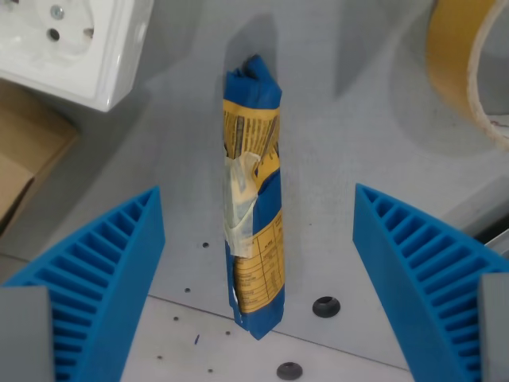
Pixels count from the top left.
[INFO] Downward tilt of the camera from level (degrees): 63
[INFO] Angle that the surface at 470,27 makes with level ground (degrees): 90
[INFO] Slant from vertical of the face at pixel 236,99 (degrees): 33
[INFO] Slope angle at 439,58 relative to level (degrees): 89
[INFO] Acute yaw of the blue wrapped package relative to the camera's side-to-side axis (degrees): 89
